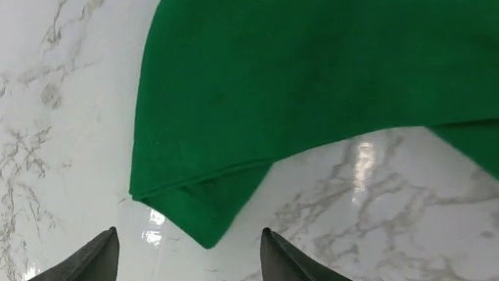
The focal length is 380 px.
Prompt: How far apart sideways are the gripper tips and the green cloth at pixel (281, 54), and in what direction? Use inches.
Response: Right by 1.5in

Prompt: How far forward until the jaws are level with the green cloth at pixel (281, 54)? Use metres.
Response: 0.060m

